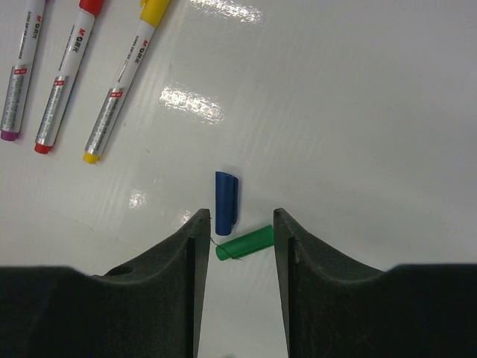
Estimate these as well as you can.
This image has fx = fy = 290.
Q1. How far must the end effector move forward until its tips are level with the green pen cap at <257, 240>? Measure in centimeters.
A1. 0.8 centimeters

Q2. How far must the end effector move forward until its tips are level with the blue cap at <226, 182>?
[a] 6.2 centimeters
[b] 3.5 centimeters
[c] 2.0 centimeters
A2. b

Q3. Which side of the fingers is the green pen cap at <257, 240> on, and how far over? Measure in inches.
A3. 0.4 inches to the right

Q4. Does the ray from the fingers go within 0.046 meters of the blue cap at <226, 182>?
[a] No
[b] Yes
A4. b

